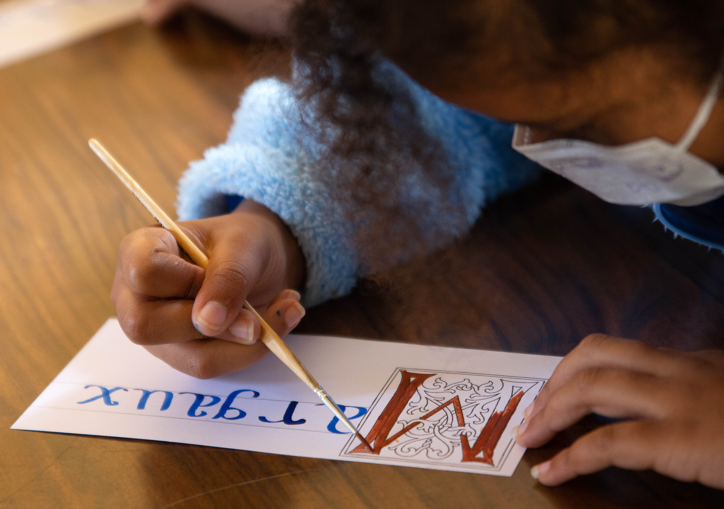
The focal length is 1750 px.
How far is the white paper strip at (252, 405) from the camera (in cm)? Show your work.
Edges: (58, 374), (522, 415)
Physical size ≈ 17.4 cm
Size in pixels = √((522 - 58)² + (415 - 374)²) = 466 px
Depth = focal length · physical size / size in pixels = 1750 · 17.4 / 466 = 65.3 cm
